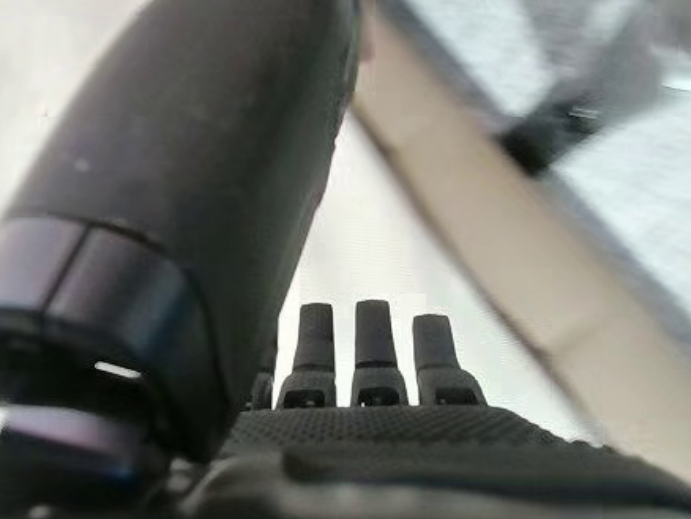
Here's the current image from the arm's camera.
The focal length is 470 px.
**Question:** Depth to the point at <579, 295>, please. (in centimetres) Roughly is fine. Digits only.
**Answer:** 48

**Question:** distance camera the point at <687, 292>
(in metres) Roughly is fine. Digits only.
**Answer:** 0.71

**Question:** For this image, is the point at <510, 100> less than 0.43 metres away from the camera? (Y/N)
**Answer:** N.

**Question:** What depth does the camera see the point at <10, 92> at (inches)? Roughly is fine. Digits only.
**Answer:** 12

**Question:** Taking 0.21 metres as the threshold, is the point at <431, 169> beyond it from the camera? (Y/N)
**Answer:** Y.

